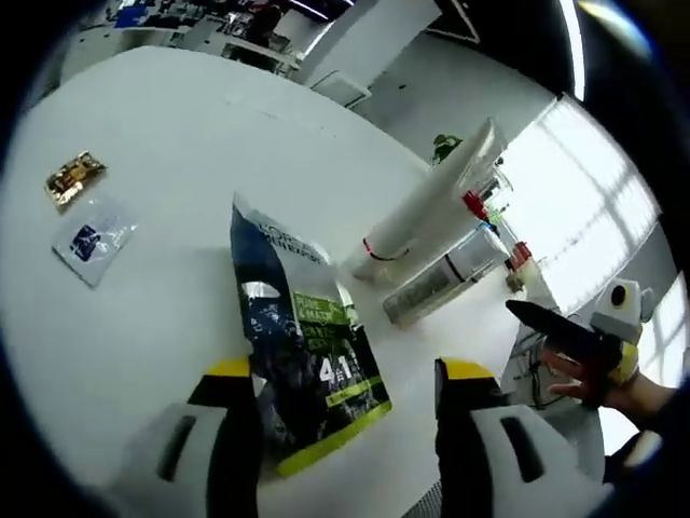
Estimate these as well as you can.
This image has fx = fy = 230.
Question: Between pixel (478, 105) and pixel (458, 118), how far is it?
Options: 586 millimeters | 181 millimeters | 101 millimeters | 326 millimeters
Answer: 326 millimeters

Question: Depth check: which is nearer the camera, pixel (277, 109) or pixel (271, 167)?
Options: pixel (271, 167) | pixel (277, 109)
Answer: pixel (271, 167)

Question: Distance, pixel (449, 84) to pixel (271, 167)?
Options: 1766 millimeters | 3179 millimeters
Answer: 3179 millimeters

